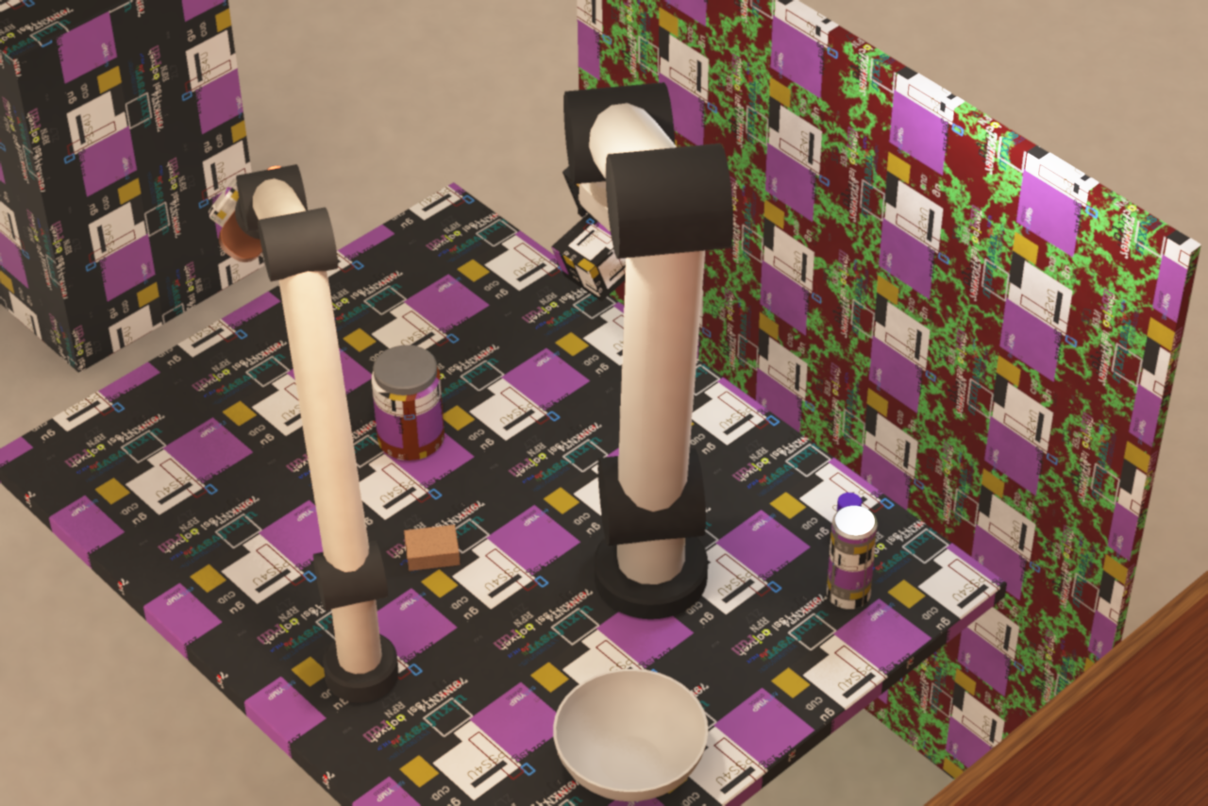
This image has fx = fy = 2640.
The can @ (851,557) has a depth from the camera of three hundred eleven centimetres.
Measured from the camera, the bowl @ (630,733) is three hundred five centimetres away.
Of the point at (373,284) and the point at (590,97), the one nearer the lens is the point at (590,97).
Looking through the camera, the jar @ (408,402) is about three hundred twenty-nine centimetres away.
The Euclidean distance from the can @ (851,557) to the box @ (431,547) measures fifty-two centimetres.
The actual distance between the bowl @ (630,733) and the jar @ (408,402) is close to fifty-three centimetres.
The z-distance from the camera to the box @ (431,547) is three hundred twenty-three centimetres.
